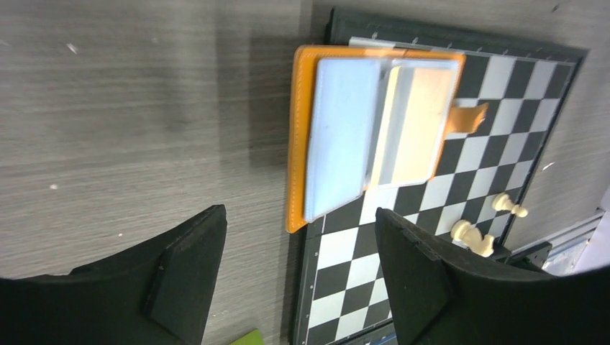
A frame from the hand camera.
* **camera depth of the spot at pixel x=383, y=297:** 328 mm.
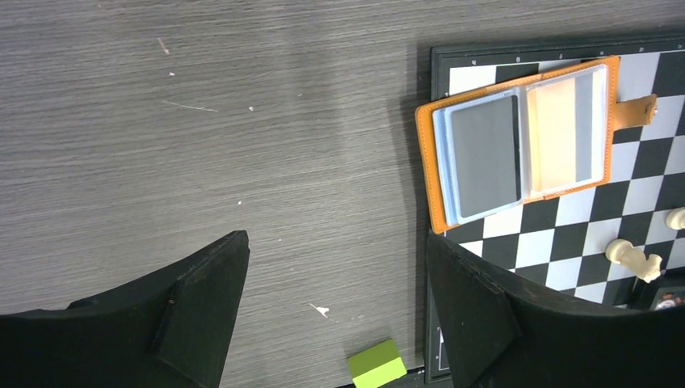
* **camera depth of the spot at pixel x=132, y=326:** 66 mm.
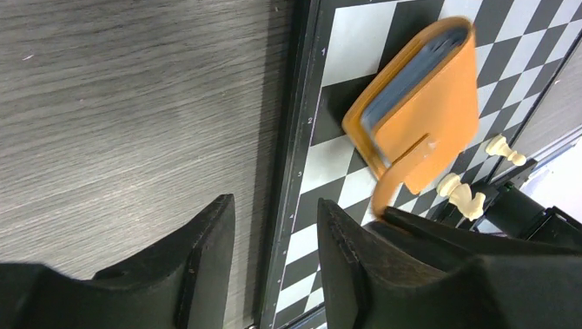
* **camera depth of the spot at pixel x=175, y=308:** 65 mm.
